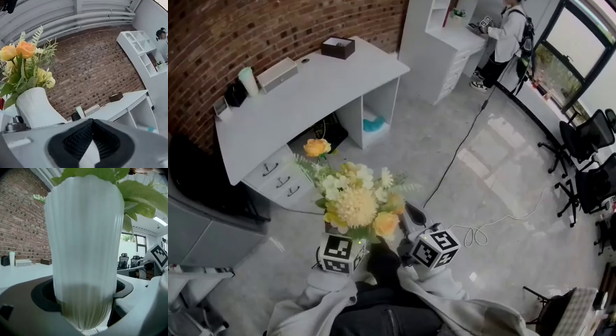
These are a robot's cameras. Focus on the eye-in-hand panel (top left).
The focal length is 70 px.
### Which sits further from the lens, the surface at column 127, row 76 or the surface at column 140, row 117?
the surface at column 127, row 76

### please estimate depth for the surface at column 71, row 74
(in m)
roughly 1.4 metres

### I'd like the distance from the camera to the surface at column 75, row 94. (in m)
roughly 1.3 metres

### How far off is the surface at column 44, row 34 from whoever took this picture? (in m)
roughly 1.3 metres

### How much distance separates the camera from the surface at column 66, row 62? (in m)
roughly 1.4 metres

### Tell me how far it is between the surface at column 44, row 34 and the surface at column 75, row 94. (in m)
roughly 1.4 metres

